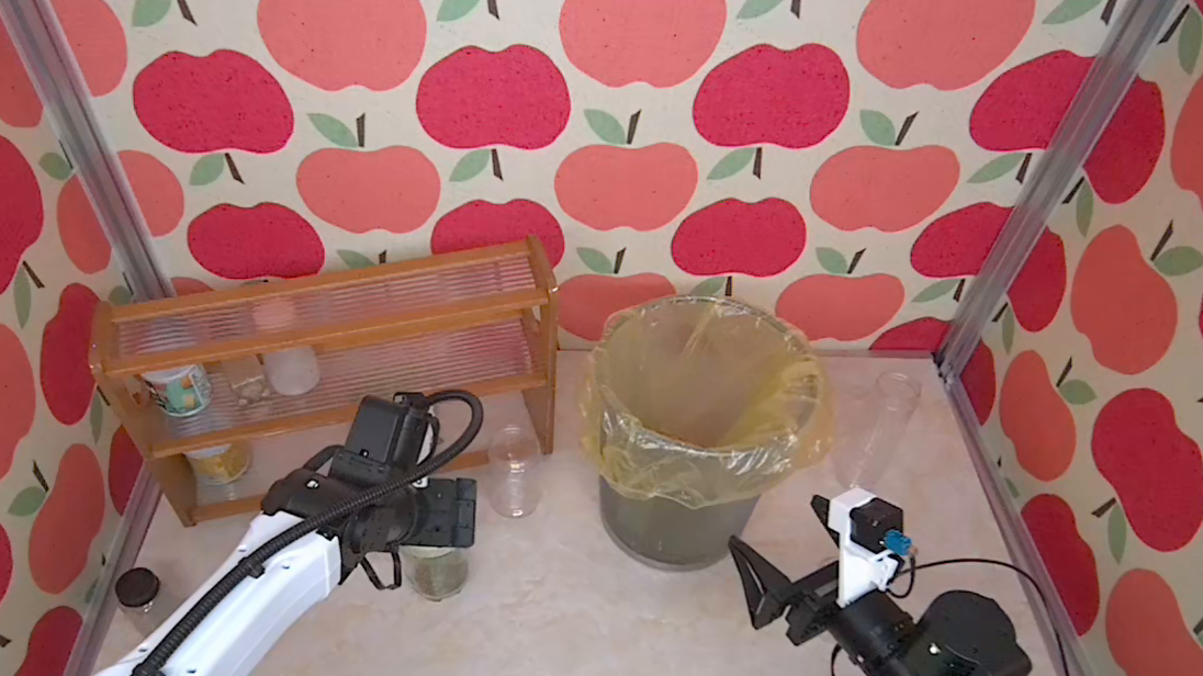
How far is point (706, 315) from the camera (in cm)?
92.2
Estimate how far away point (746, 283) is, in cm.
117.8
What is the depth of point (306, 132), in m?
1.00
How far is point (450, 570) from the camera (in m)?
0.97
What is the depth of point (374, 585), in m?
0.70
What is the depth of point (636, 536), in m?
0.99
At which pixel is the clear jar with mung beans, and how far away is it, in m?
(514, 450), 0.993 m
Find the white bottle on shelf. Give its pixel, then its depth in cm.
(292, 370), 97.1 cm
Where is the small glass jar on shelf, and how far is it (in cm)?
(255, 397), 96.4 cm
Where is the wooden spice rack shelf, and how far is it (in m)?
(192, 381), 0.930 m
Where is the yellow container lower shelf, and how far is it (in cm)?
(224, 462), 103.4 cm
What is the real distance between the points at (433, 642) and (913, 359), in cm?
84.6
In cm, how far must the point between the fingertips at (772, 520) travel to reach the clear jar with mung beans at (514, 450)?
35.6
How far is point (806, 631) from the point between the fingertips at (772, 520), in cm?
10.7
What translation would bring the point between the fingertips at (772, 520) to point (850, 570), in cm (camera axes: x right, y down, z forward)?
2.9, 2.7, -10.3
